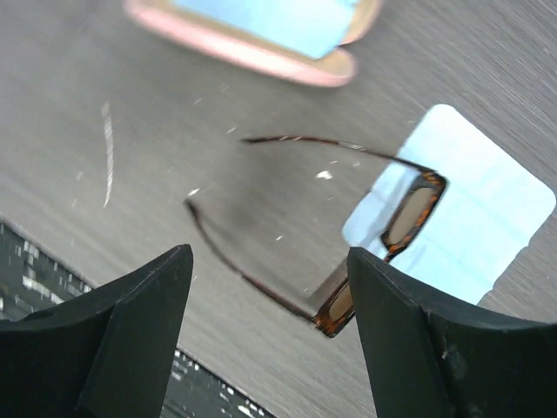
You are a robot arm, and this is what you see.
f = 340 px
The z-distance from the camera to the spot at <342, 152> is 28 cm.
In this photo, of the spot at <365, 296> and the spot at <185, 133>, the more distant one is the spot at <185, 133>.
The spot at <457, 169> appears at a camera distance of 28 cm.
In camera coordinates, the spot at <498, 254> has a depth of 29 cm.
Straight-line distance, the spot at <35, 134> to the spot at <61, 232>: 8 cm.
